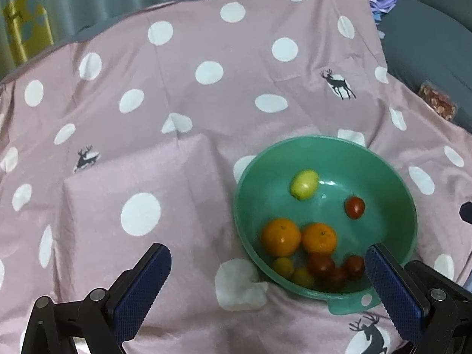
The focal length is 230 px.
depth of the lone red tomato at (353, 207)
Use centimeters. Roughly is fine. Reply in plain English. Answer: The estimated depth of the lone red tomato at (353, 207) from the camera is 30 centimeters.
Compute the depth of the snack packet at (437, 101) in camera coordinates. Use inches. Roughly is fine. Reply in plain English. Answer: Measured from the camera, the snack packet at (437, 101) is 19 inches away.
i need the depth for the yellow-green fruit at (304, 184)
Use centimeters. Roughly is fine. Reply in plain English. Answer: The estimated depth of the yellow-green fruit at (304, 184) from the camera is 31 centimeters.
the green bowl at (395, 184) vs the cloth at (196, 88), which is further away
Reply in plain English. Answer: Of the green bowl at (395, 184) and the cloth at (196, 88), the camera is farther from the cloth.
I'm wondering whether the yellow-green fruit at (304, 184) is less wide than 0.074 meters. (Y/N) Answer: Y
